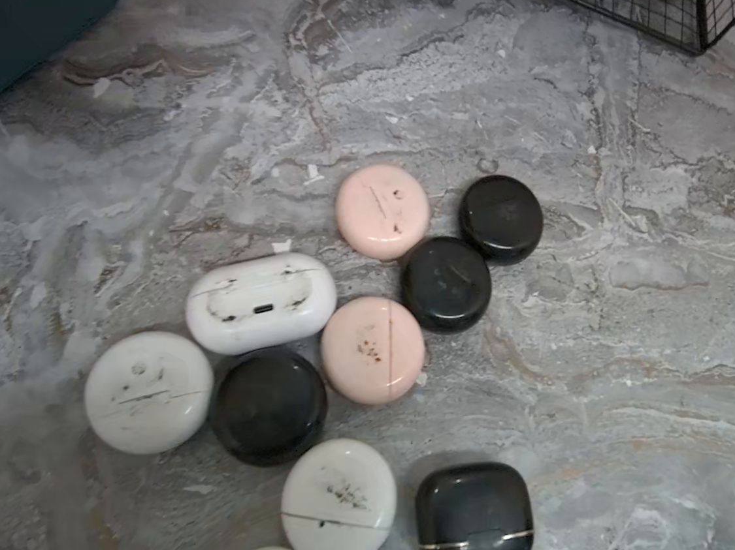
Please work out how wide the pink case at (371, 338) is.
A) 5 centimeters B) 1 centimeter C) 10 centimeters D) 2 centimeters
A
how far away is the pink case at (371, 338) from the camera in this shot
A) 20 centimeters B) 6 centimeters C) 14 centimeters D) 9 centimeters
A
